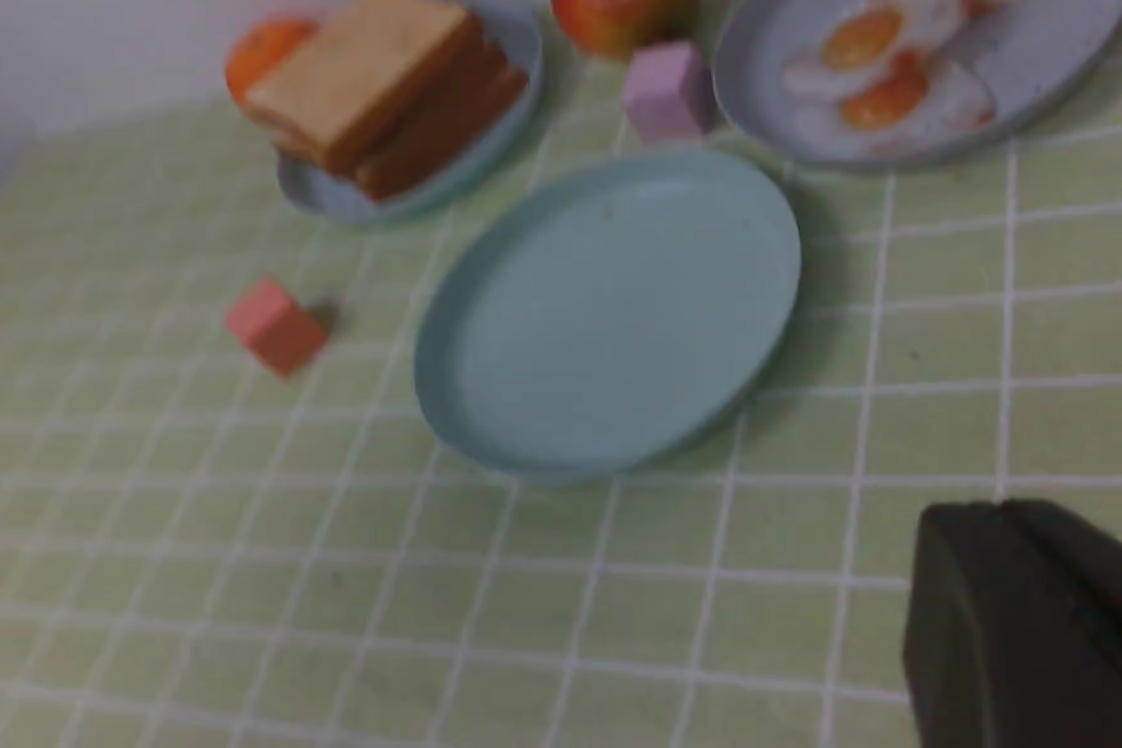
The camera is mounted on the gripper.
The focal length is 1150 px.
Can I get the width of the teal plate located at [604, 319]?

18.7 cm

Which is closer to where the photo was taken from, the toast located at [350, 82] or the teal plate located at [604, 319]?

The teal plate

